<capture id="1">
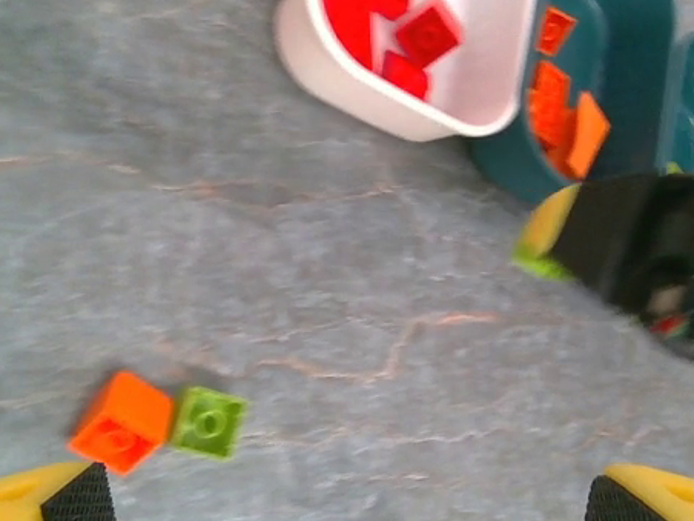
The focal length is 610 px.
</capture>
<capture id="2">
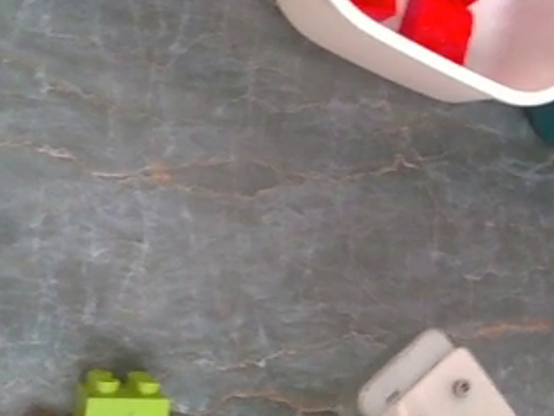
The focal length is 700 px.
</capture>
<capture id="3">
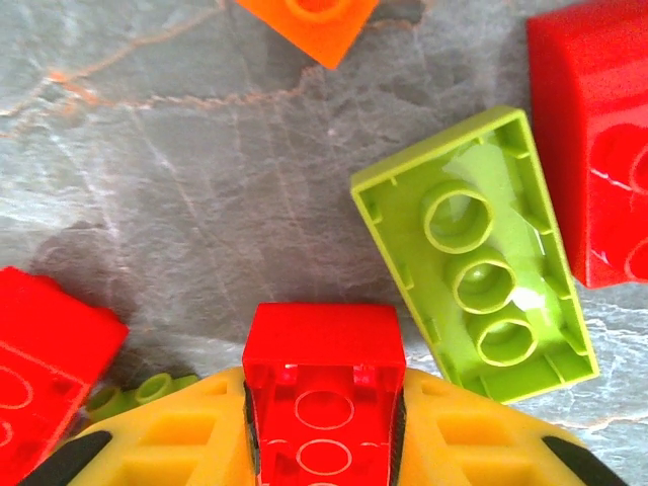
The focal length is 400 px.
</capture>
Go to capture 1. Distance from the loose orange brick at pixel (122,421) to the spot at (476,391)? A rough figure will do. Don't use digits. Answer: Twenty-six centimetres
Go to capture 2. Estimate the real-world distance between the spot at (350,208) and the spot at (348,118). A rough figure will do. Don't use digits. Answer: Four centimetres
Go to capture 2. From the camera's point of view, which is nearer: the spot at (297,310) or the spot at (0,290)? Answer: The spot at (0,290)
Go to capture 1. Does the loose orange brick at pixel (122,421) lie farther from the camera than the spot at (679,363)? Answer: No
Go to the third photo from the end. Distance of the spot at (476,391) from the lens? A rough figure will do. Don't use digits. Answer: Forty-four centimetres
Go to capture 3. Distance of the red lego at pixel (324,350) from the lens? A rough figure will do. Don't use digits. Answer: Eight centimetres
